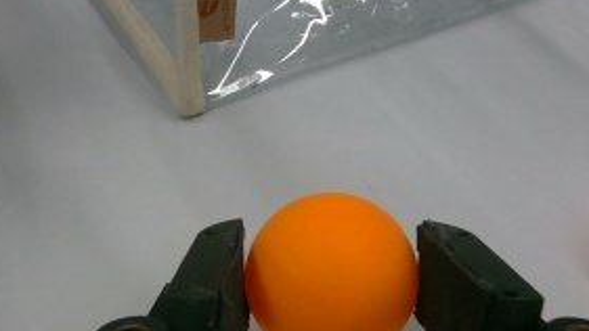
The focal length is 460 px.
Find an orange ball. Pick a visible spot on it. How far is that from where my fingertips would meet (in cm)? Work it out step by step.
Where the fingertips would meet: at (330, 256), depth ≈ 11.2 cm
Orange ball: at (330, 262), depth ≈ 7.6 cm
Forward = object depth - fingertip depth = 7.6 - 11.2 = -3.6 cm
Right of the fingertips ≈ -0.3 cm
Down from the fingertips ≈ -0.1 cm
Total distance = sqrt(forward^2 + right^2 + down^2) = sqrt((-3.6)^2 + (-0.3)^2 + (-0.1)^2) = 3.6 cm
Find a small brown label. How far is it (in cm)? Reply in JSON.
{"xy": [219, 3], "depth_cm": 16.8}
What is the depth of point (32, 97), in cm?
18.6
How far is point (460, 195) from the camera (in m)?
0.173
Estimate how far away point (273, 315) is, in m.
0.082
